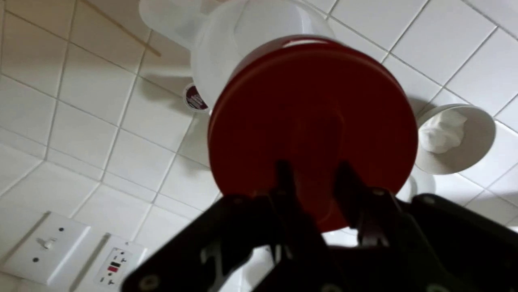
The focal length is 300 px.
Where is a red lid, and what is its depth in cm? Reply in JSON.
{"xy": [312, 108], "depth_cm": 14.7}
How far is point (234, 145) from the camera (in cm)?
16.0
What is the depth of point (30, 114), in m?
0.542
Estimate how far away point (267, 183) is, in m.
0.172
